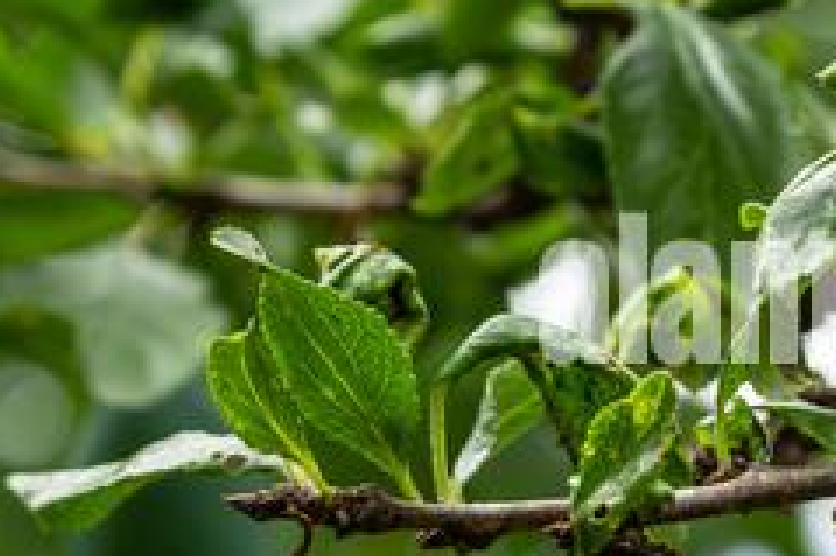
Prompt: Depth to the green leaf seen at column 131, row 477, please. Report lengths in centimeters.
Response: 44.7 centimetres.

